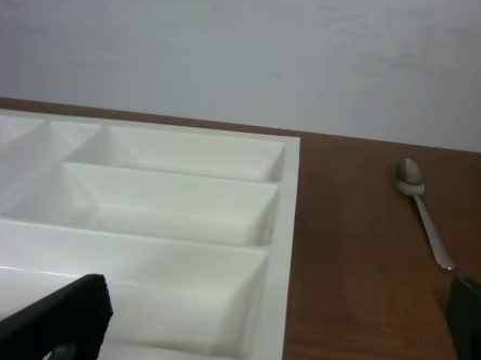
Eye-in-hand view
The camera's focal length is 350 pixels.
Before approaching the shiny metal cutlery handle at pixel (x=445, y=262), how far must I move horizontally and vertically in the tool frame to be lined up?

Right 17.3 cm, down 16.9 cm

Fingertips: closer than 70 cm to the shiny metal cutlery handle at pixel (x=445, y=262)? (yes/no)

Yes

